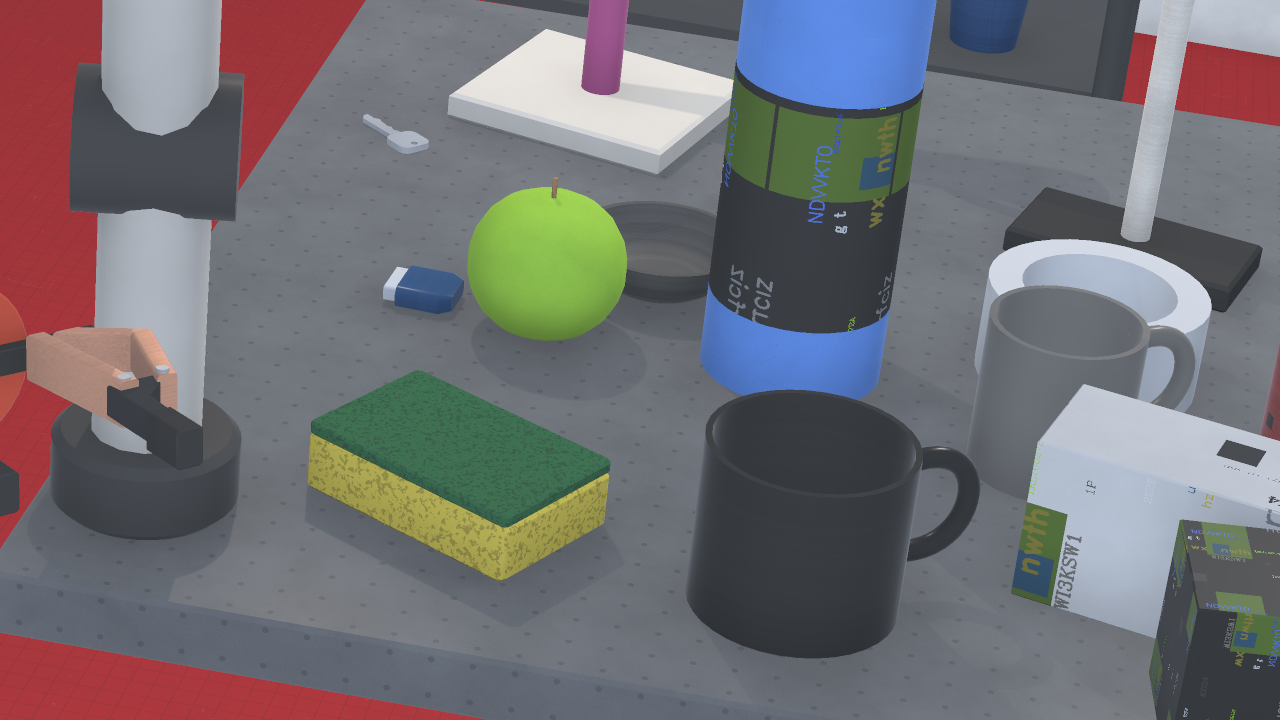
the mug at (1050, 379) depth estimate - 1.52 meters
the sponge at (458, 474) depth value - 1.45 meters
d(the sponge at (458, 474), the key at (398, 138)) - 0.41 meters
